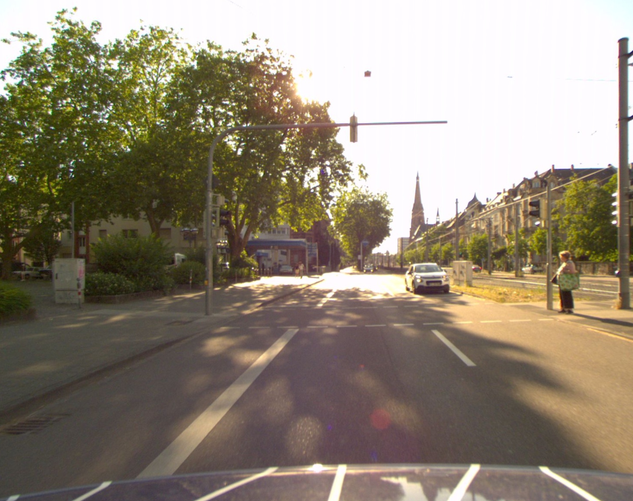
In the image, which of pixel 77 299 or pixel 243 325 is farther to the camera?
pixel 77 299

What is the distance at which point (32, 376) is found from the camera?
19.1 ft

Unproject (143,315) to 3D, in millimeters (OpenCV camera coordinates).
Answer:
(-5200, 2017, 12333)

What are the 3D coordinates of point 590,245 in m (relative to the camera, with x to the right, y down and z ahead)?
(35.24, -0.66, 47.96)

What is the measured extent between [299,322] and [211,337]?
268 cm

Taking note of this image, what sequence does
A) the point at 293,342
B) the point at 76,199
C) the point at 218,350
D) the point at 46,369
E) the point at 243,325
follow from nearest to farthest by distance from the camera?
1. the point at 46,369
2. the point at 218,350
3. the point at 293,342
4. the point at 243,325
5. the point at 76,199

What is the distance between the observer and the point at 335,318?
1173 cm

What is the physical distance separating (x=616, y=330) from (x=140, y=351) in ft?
31.5

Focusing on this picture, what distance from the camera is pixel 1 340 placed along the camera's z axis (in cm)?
857

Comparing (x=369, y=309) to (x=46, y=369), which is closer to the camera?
(x=46, y=369)

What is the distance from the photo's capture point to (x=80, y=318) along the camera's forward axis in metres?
11.6

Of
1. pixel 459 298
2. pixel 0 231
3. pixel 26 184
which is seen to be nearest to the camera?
pixel 459 298

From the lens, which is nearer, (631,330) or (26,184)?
(631,330)

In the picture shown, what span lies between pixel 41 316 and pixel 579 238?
5543 centimetres

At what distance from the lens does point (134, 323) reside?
1085 centimetres

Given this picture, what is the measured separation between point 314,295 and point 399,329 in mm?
11949

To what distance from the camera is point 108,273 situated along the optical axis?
16.7 meters

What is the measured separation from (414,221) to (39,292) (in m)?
41.1

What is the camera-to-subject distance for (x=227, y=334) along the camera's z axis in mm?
9347

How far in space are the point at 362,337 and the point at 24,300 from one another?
871 cm

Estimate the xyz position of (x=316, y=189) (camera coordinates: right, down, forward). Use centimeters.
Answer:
(21, -597, 3924)

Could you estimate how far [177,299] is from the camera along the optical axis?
56.5 ft

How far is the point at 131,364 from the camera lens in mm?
6463
